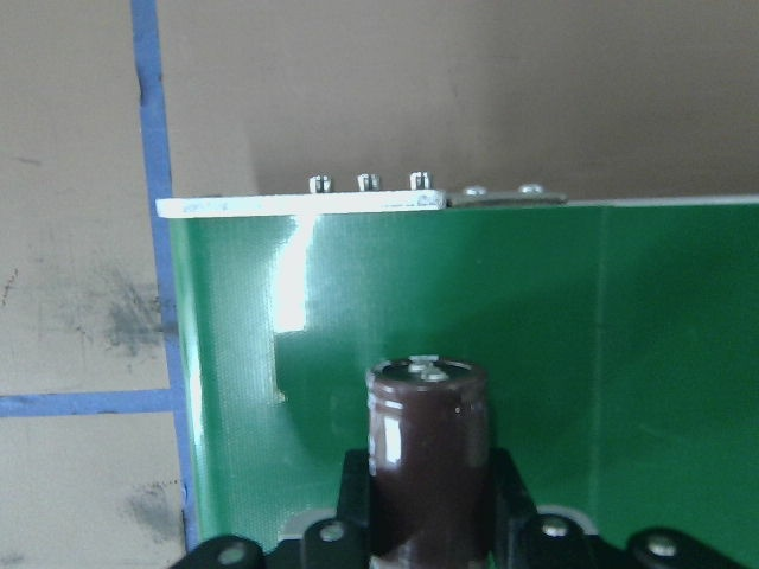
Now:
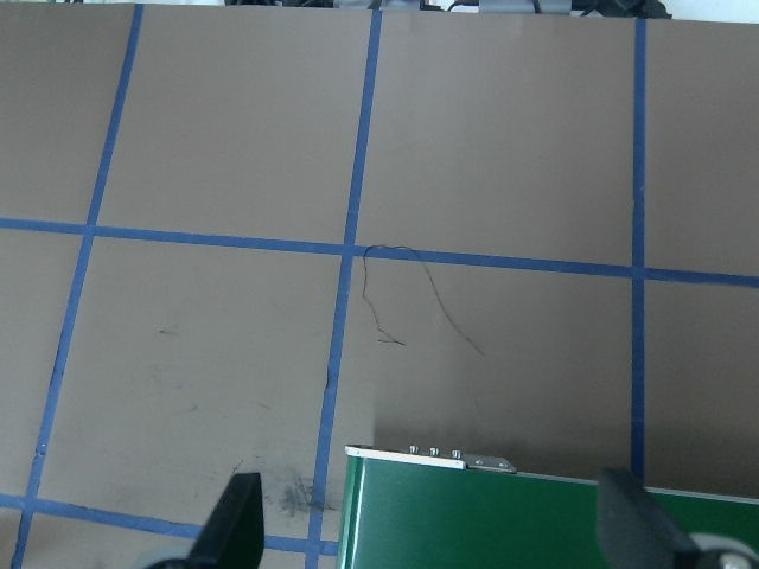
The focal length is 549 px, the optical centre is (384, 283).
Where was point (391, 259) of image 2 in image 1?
out of view
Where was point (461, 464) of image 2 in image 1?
[435, 198]
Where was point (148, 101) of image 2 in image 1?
out of view
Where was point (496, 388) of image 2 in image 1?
[491, 51]
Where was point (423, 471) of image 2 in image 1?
[347, 227]
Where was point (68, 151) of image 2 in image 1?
out of view
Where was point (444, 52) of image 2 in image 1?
out of view
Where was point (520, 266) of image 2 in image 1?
out of view
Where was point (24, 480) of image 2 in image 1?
out of view
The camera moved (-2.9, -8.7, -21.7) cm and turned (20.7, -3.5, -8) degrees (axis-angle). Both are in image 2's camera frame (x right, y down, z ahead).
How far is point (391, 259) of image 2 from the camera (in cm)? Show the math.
In image 1: out of view, so can't triangulate
Depth by eye ≈ 47.1 cm
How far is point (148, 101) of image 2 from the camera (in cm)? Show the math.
In image 1: out of view, so can't triangulate
Depth by eye ≈ 52.3 cm
